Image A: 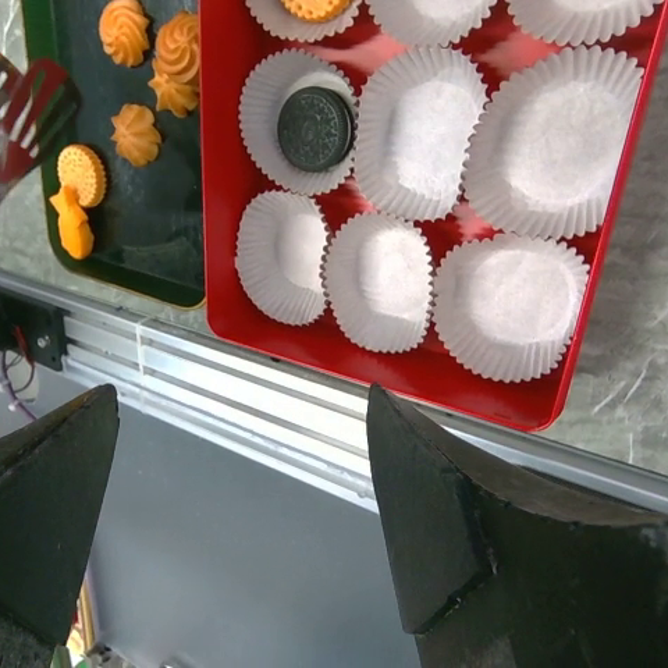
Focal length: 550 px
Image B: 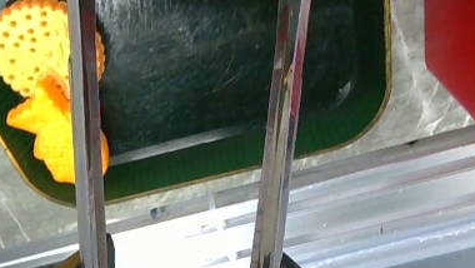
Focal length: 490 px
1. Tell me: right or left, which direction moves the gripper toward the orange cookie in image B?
Left.
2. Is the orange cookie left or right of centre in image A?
Left.
